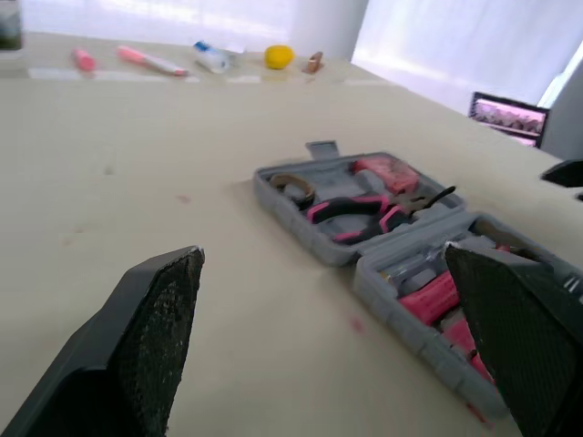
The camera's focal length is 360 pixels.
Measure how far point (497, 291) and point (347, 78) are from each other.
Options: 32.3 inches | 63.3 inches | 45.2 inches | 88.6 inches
32.3 inches
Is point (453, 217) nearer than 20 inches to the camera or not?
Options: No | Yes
Yes
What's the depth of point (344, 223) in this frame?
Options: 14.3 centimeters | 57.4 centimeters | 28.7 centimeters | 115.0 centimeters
28.7 centimeters
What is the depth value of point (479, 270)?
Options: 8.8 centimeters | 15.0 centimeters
8.8 centimeters
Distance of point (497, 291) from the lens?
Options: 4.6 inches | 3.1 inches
3.1 inches
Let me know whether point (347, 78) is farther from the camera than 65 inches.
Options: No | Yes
No
